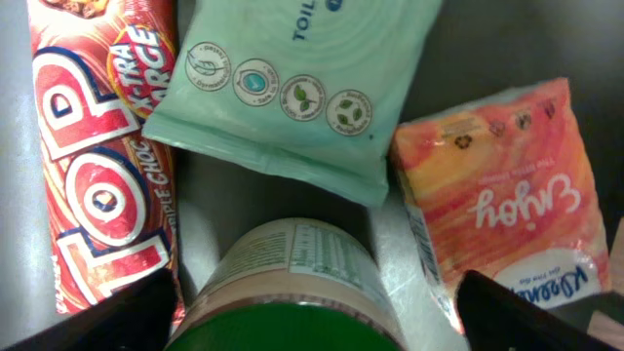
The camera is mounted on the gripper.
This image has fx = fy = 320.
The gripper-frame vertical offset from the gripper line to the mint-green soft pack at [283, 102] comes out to 2 inches up.
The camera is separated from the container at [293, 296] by 3 inches.
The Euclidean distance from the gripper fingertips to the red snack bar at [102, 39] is 4 inches.
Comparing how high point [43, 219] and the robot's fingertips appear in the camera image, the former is higher.
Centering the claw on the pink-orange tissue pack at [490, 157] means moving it 2 inches to the right and 1 inch up.
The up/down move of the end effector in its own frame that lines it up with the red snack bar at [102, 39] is 3 inches up.
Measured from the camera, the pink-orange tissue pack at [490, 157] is 4 inches away.
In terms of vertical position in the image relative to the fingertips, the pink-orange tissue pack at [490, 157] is further up.
